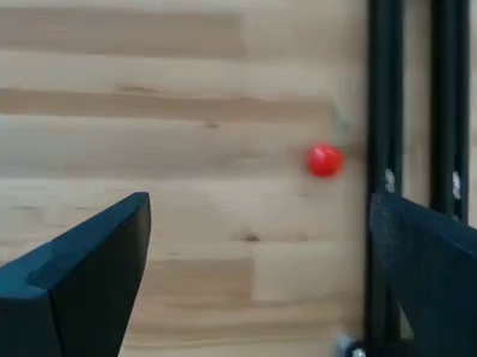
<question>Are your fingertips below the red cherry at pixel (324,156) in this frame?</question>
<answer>Yes.</answer>
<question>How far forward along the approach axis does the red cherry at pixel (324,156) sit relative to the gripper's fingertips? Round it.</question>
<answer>18 cm.</answer>
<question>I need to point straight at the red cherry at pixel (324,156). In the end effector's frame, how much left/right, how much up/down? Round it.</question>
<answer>6 cm to the right, 6 cm down.</answer>
